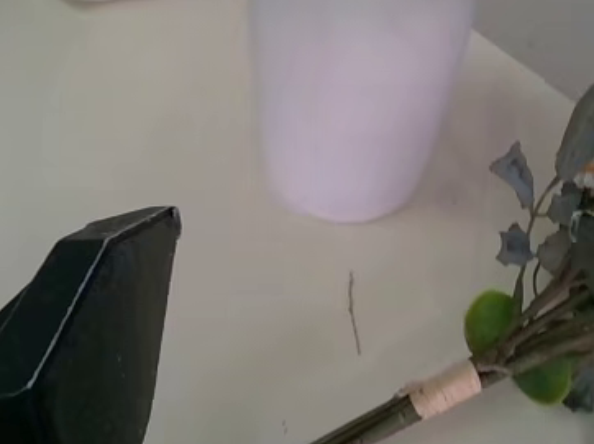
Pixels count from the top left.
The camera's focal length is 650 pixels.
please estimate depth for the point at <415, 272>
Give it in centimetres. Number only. 27.8
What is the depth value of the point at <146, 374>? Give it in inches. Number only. 3.5
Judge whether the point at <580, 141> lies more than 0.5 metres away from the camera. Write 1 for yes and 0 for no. 0
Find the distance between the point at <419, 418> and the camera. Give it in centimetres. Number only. 22.8
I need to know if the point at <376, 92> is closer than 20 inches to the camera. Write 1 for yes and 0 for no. 1
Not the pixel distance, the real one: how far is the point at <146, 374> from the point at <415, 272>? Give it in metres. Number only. 0.202
